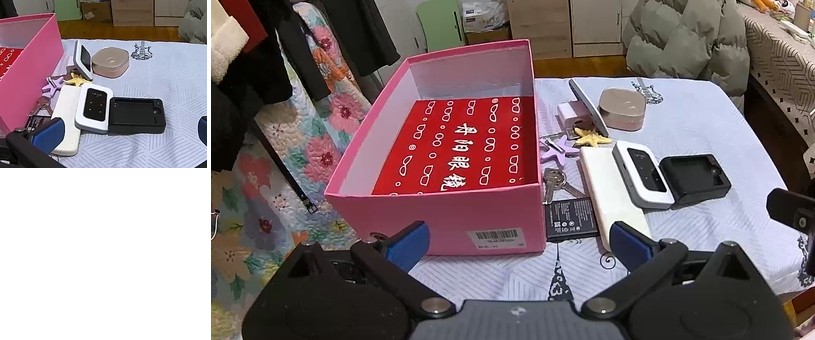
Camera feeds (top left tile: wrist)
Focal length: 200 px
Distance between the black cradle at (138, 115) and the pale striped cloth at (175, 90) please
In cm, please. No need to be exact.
Around 11 centimeters, point to point.

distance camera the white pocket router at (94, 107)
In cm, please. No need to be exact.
34 centimeters, roughly.

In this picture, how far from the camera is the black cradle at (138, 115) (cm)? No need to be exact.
32 centimeters, roughly.

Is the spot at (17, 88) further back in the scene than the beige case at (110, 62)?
no

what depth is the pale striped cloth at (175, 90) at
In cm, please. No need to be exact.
About 38 centimeters.

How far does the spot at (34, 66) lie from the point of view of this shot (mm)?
378 millimeters, roughly.

